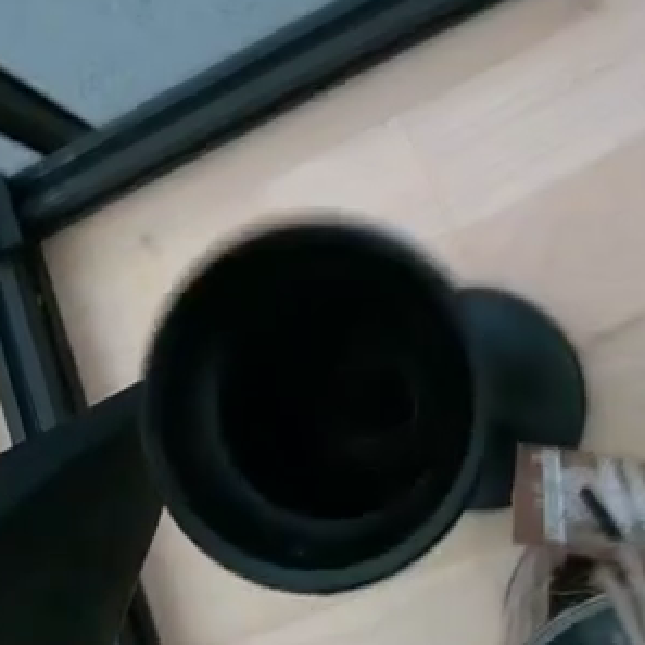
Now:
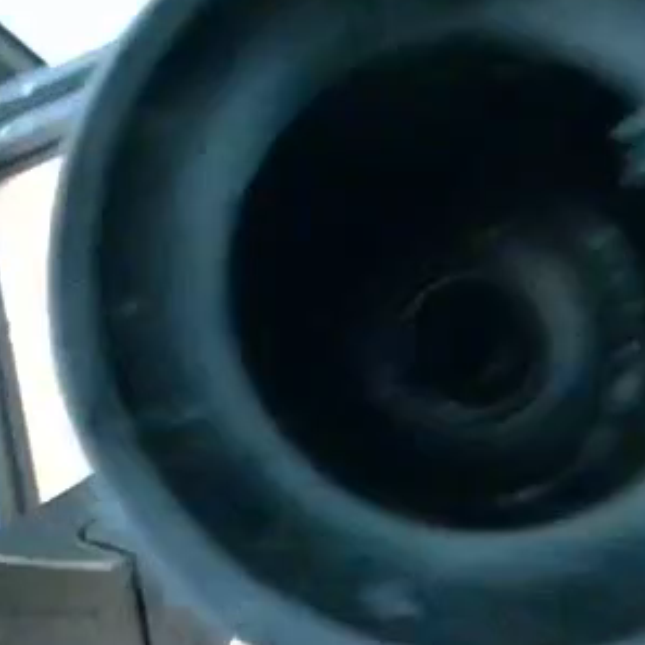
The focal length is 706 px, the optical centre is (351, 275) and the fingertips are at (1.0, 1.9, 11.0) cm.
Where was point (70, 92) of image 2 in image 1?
[106, 154]
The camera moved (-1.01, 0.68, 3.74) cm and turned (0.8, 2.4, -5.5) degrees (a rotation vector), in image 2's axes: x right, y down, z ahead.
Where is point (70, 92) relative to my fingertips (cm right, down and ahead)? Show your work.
In image 1: (106, 154)
Lens distortion: small
Without the rotation = (106, 154) rotated by (-0.8, -2.4, 5.5) degrees = (86, 138)
Parallax in y = 138 - 92 = 46 px
Pixels from centre = 138 - 275 = -137 px
Depth = (focal length · move down - pixels from centre · move ahead) / parallax = (706 · 0.68 - (-137) · 3.74) / 46 = (480.08 - (-512.38)) / 46 = 992.46 / 46 = 21.6 cm
Right of the camera = (x - centre x) · depth / focal length = (70 - 351) · 21.6 / 706 = -8.6 cm
Down from the camera = (y - centre y) · depth / focal length = (92 - 275) · 21.6 / 706 = -5.6 cm
Offset = (right, down, depth) - fingertips = (-8.6, -5.6, 21.6) - (1.0, 1.9, 11.0) = (-9.6, -7.5, 10.6) cm
If I closed now, would that point be between the fingertips? no
